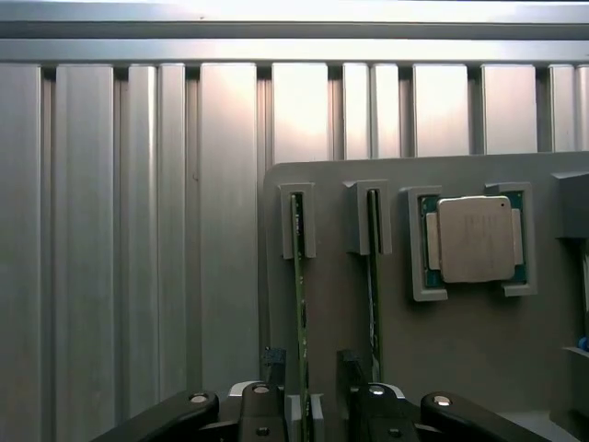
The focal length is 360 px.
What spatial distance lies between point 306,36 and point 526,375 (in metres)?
0.223

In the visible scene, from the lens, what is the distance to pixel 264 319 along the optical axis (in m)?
0.198

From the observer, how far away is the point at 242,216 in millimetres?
199

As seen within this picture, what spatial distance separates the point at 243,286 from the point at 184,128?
9.4 cm

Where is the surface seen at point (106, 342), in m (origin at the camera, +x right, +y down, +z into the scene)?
(-0.102, 0.064, 0.196)

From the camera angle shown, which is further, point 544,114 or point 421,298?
point 544,114

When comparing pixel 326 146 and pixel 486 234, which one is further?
pixel 326 146

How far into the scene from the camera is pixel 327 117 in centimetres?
20.3

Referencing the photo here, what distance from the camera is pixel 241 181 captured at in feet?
0.656

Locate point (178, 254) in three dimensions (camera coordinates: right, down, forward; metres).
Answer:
(-0.063, 0.016, 0.199)

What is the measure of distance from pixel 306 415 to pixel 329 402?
0.73 inches

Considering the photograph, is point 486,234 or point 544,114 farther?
point 544,114

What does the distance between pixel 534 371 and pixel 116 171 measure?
25.4cm

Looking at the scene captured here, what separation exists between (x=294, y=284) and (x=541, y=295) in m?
0.135

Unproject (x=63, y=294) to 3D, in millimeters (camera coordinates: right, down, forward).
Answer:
(-125, 38, 196)

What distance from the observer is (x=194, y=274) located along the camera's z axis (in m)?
0.199

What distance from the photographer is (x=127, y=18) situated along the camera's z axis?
199mm

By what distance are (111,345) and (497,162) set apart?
0.234m

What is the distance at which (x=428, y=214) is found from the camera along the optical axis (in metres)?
0.182

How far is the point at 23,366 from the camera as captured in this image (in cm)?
19.4

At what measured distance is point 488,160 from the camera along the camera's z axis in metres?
0.197
